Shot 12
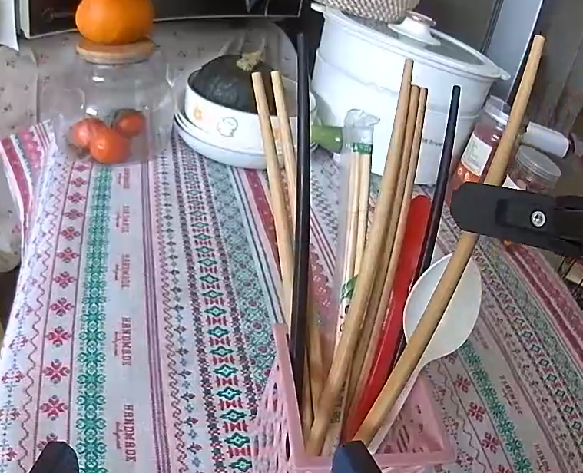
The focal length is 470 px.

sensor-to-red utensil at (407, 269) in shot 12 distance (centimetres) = 23.5
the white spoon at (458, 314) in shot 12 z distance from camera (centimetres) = 21.6
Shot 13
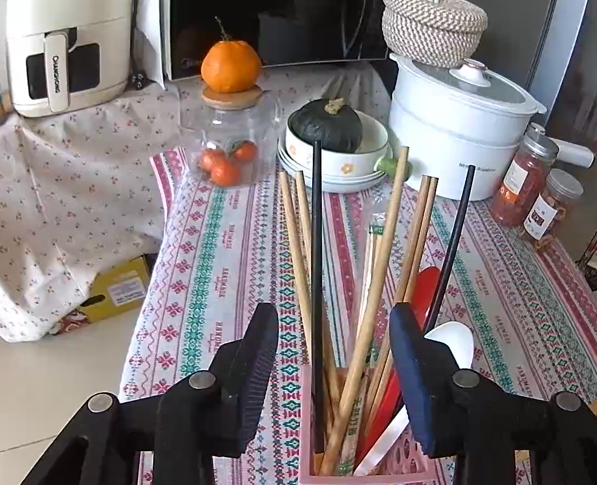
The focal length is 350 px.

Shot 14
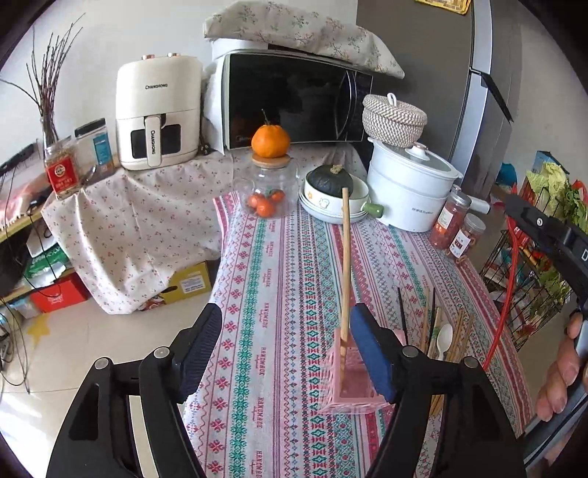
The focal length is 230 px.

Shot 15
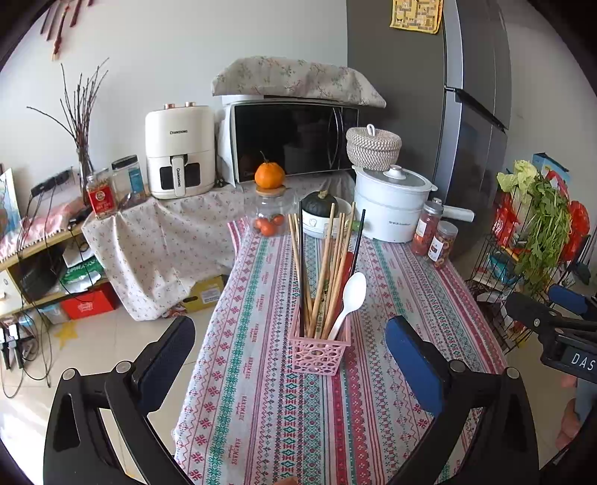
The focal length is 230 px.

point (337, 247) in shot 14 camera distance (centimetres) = 45.2
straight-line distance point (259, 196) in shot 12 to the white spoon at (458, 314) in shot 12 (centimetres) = 31.4
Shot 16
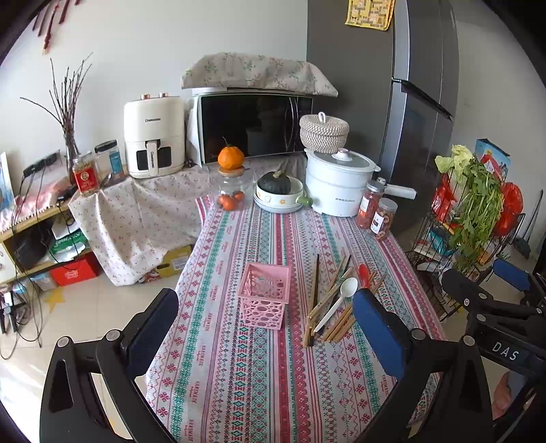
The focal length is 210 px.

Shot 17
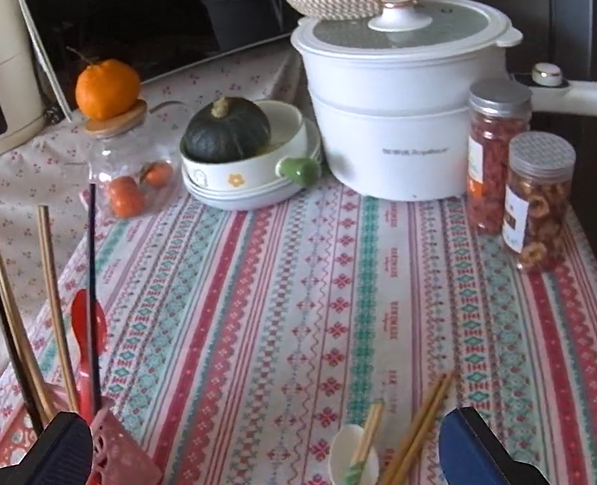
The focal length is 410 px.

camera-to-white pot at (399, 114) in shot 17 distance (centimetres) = 44.9
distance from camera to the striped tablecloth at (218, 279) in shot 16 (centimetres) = 45.1
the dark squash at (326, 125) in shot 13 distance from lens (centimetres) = 45.5
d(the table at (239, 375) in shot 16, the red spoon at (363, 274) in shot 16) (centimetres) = 35.6
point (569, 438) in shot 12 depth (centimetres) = 34.0
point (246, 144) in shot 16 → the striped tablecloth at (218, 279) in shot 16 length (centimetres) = 51.4
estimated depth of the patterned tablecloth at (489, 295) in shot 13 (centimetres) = 38.7
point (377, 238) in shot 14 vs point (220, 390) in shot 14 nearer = point (220, 390) in shot 14
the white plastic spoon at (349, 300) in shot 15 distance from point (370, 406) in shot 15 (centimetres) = 17.0
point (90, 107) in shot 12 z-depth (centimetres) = 45.0
